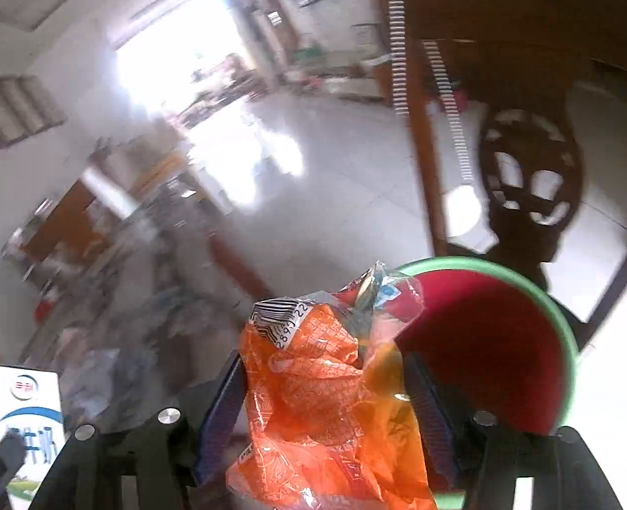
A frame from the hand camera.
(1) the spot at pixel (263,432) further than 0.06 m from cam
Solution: Yes.
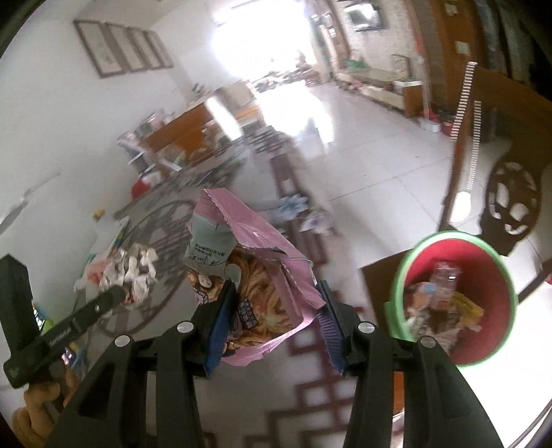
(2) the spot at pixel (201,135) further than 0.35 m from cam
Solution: Yes.
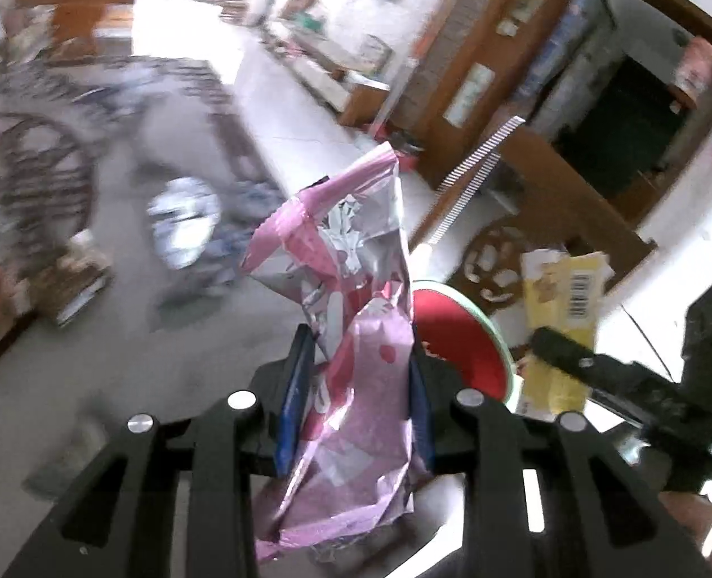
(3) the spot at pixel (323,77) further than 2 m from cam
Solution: Yes.
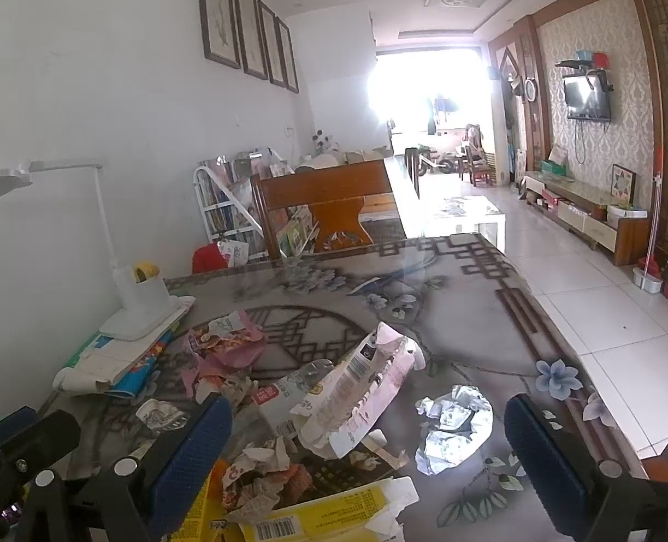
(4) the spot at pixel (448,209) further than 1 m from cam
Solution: Yes.
